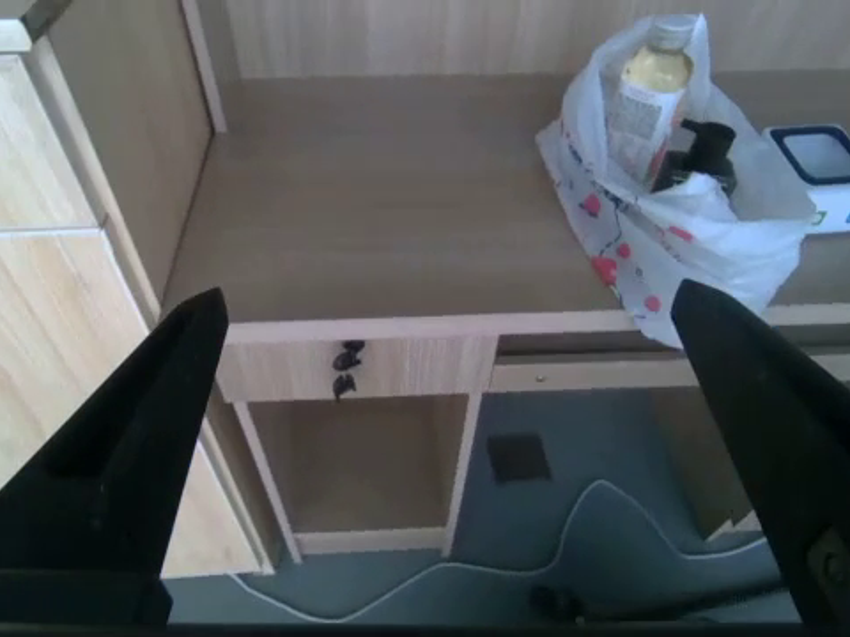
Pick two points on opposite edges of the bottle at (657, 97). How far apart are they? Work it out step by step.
Physical size ≈ 6.6 cm
Edges: (618, 83), (683, 107)
Apparent size = √((683 - 618)² + (107 - 83)²) = 69 px
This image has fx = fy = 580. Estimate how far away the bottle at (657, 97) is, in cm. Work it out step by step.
Distance from the camera = focal length × physical size / apparent size = 580 × 6.6 / 69 = 55.5 cm
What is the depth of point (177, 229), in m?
0.537
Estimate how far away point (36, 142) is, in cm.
35.5
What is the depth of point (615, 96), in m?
0.547
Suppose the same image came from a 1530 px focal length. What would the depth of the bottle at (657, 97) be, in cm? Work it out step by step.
Distance from the camera = focal length × physical size / apparent size = 1530 × 6.6 / 69 = 146.3 cm
